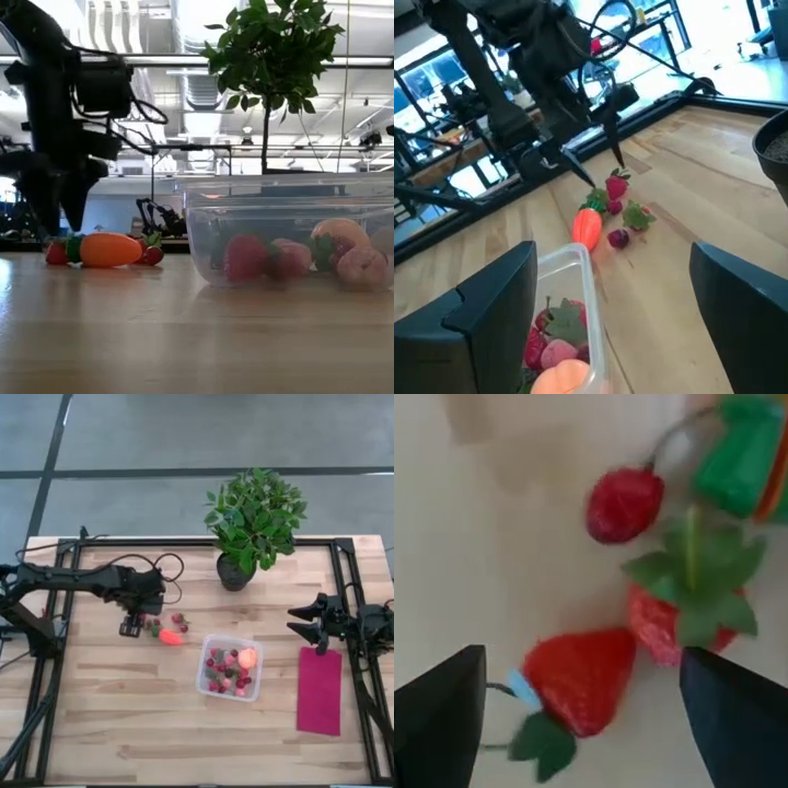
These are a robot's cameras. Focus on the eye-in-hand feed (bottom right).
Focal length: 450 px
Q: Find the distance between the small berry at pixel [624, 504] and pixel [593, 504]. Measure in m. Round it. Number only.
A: 0.01
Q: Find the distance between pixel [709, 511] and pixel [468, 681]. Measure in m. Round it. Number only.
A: 0.09
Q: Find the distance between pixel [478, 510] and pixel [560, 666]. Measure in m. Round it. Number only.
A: 0.06
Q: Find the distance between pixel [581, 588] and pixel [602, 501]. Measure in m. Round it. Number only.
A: 0.03
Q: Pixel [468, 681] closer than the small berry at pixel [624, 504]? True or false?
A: True.
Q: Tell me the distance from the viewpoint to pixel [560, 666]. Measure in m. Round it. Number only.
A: 0.13
